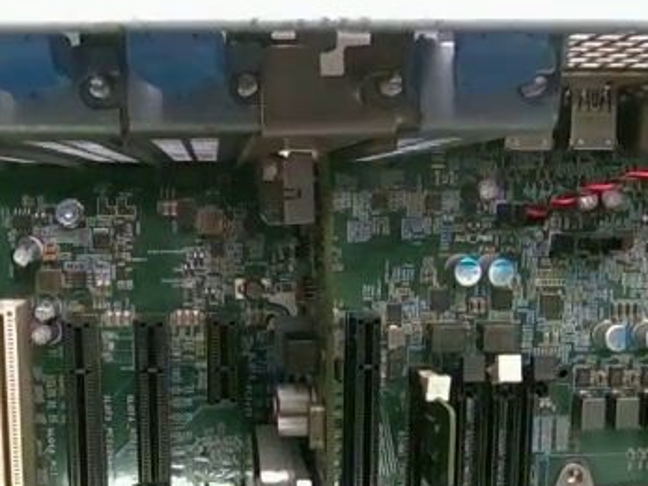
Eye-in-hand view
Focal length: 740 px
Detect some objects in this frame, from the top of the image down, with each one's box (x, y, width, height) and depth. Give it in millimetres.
1. metal screw: [86, 75, 26, 26]; 99 mm
2. blue silver capacitor: [450, 254, 34, 34]; 209 mm
3. black expansion slot: [205, 314, 34, 90]; 206 mm
4. black expansion slot: [133, 316, 37, 168]; 206 mm

